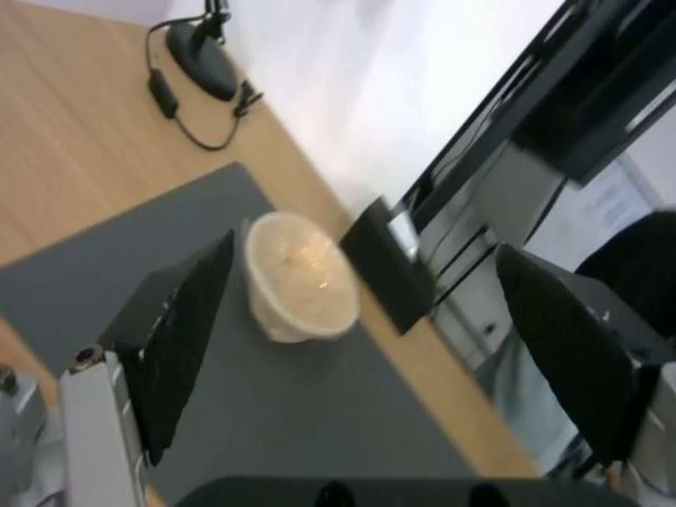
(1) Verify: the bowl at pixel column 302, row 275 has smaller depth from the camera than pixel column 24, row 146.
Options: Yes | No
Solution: No
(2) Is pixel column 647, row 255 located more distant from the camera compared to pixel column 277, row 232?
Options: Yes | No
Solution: Yes
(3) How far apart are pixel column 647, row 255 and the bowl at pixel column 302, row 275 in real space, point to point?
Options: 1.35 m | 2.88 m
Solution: 1.35 m
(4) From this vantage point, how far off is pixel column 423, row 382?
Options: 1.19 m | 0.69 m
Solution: 0.69 m
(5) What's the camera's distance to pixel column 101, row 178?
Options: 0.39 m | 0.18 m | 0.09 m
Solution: 0.39 m
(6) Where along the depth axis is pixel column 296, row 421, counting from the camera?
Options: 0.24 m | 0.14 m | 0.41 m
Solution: 0.41 m
